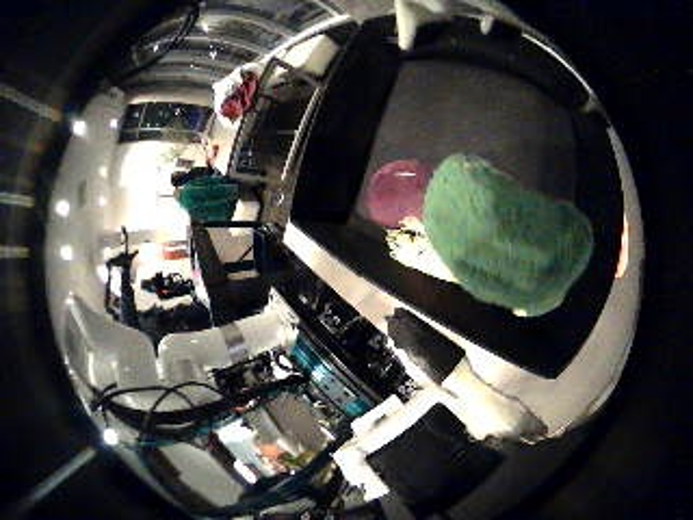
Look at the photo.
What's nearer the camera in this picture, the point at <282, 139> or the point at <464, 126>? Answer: The point at <464, 126>
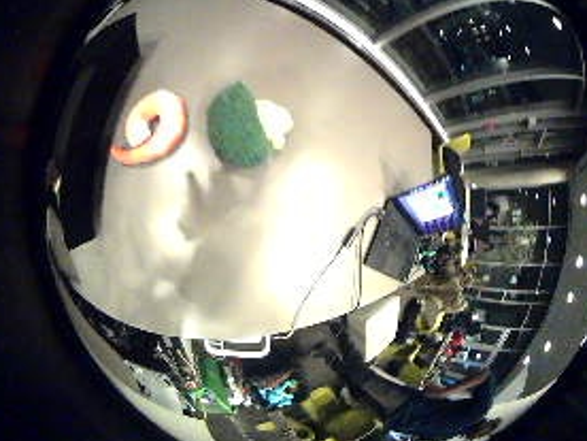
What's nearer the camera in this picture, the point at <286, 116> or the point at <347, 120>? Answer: The point at <286, 116>
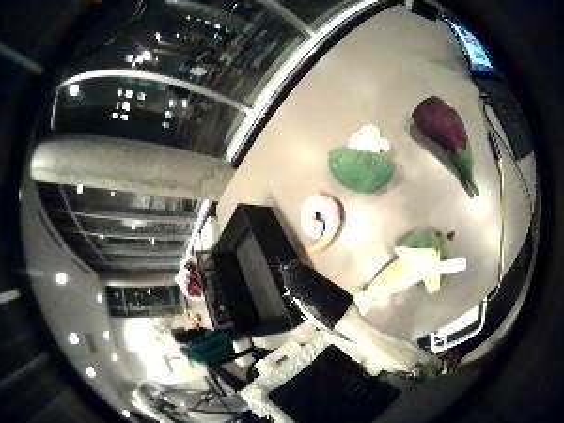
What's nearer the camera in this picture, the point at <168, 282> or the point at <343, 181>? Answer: The point at <343, 181>
